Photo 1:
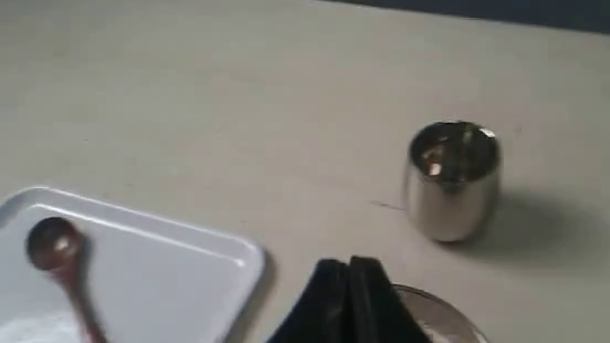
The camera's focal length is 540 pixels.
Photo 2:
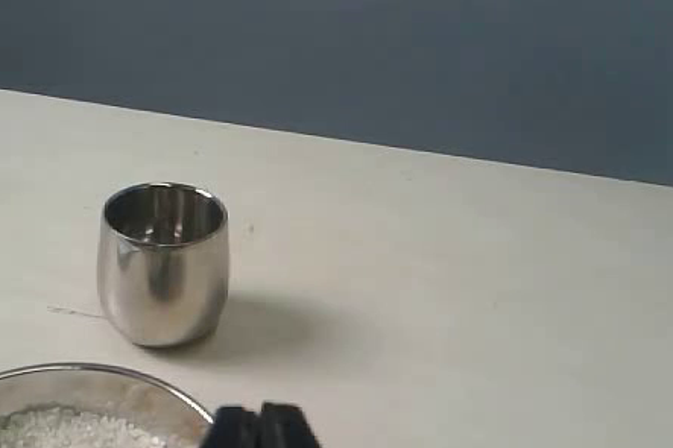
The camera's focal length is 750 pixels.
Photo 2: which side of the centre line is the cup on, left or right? Left.
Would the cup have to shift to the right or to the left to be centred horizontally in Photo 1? Left.
